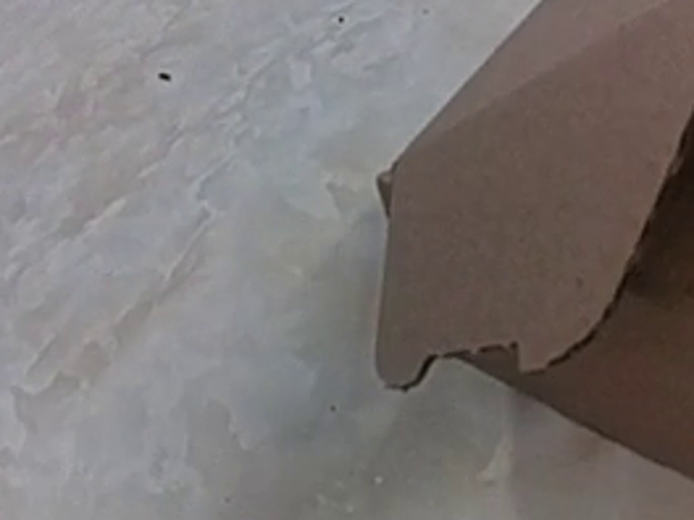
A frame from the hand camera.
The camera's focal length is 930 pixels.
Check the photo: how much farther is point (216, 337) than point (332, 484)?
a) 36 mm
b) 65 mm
a

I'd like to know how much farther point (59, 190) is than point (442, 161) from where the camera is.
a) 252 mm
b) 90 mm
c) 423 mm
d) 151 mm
d

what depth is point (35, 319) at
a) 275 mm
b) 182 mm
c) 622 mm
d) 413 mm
a

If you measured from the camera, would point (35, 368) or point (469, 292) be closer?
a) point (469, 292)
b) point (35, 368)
a

